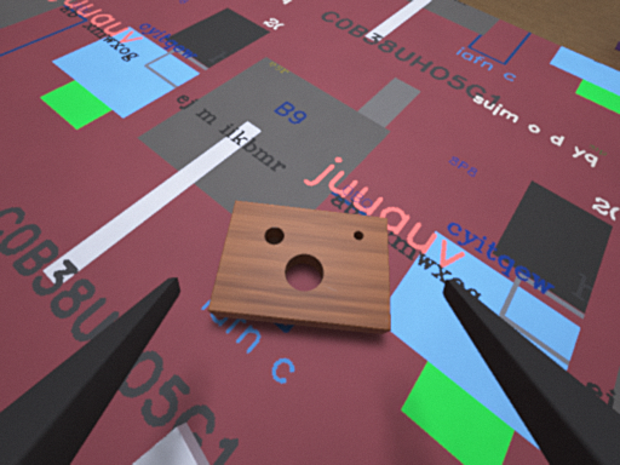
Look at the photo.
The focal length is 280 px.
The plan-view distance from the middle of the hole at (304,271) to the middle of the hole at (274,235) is 3 centimetres.
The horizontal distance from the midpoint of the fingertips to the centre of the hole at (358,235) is 5 centimetres.
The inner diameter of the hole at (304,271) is 2 centimetres.
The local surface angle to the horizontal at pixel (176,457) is 0 degrees.
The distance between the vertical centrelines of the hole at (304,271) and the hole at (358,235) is 4 centimetres.
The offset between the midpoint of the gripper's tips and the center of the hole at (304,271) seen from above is 2 centimetres.
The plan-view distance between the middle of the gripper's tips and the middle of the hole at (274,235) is 4 centimetres.
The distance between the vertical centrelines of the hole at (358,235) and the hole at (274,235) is 5 centimetres.
